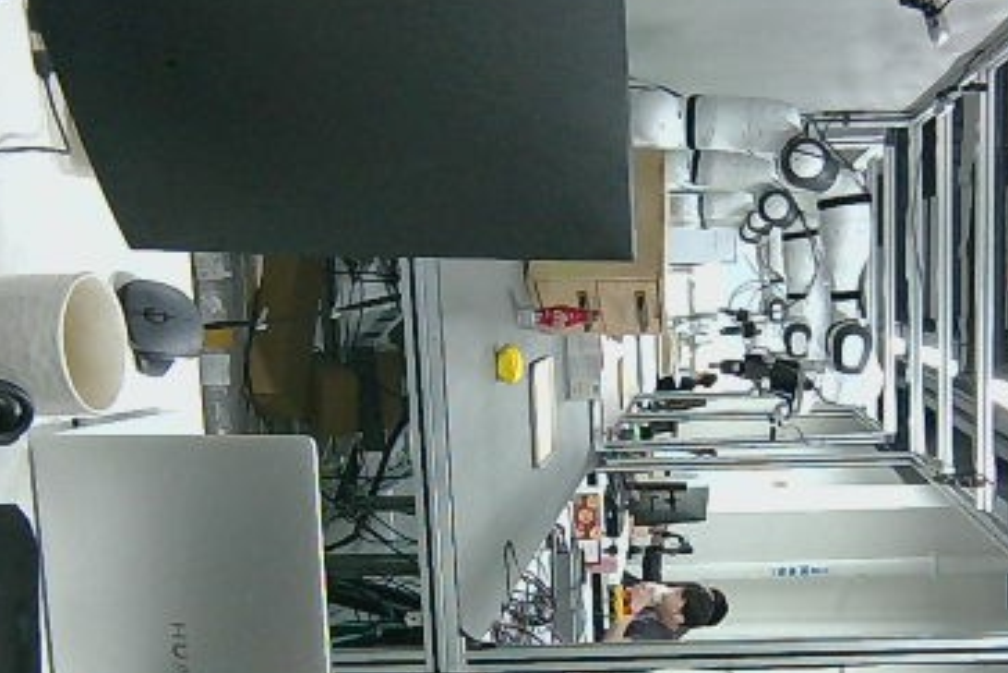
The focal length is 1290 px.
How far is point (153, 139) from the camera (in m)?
0.77
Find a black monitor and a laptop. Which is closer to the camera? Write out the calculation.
Black monitor: pixel (317, 26), depth ≈ 69.1 cm
Laptop: pixel (181, 663), depth ≈ 85.7 cm
Comparison: 69.1 < 85.7
Answer: black monitor
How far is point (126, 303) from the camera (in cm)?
82.0
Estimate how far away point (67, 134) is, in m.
0.85
